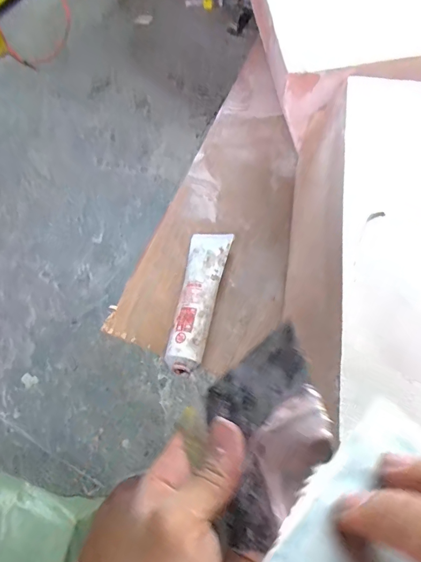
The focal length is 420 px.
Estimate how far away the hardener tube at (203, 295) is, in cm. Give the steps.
Endpoints: (215, 233), (177, 373)
True span ≈ 15.2 cm
Apparent span = √((215 − 177)² + (373 − 233)²) = 145 px
Distance from the camera = focal length × true span / apparent span = 420 × 15.2 / 145 = 44.0 cm
